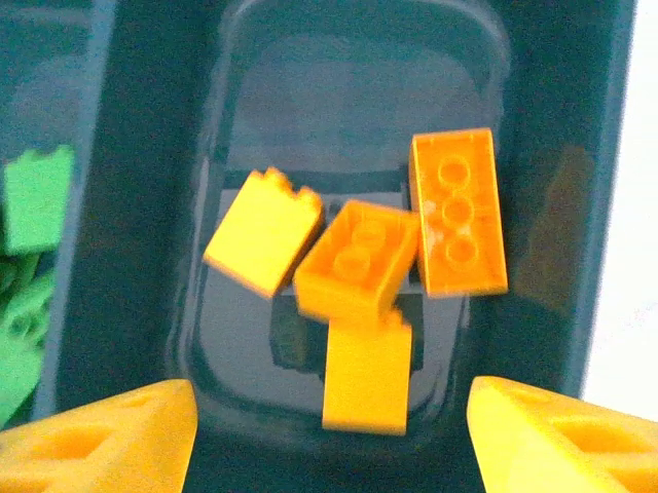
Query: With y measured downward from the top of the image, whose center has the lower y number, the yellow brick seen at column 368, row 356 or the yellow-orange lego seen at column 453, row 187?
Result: the yellow-orange lego
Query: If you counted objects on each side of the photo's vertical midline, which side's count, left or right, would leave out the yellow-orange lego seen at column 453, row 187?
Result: left
